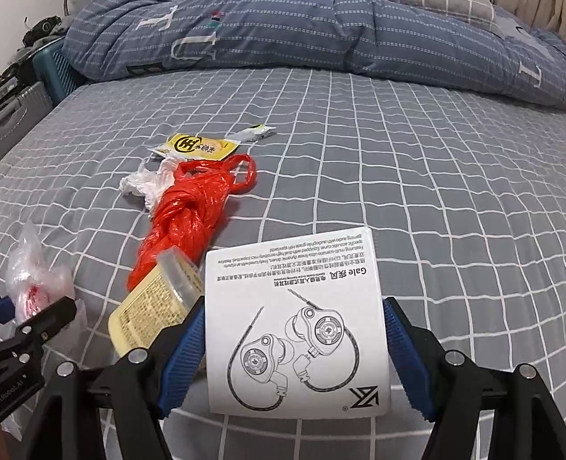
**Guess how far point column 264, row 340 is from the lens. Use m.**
Around 0.095m.

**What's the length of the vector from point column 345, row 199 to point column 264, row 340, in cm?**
About 21.8cm apart.

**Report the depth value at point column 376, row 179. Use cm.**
Its depth is about 31.1cm.

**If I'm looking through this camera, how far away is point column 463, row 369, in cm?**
Point column 463, row 369 sits about 6.0cm away.

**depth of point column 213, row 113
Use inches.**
18.0in.

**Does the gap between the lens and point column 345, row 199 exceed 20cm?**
Yes

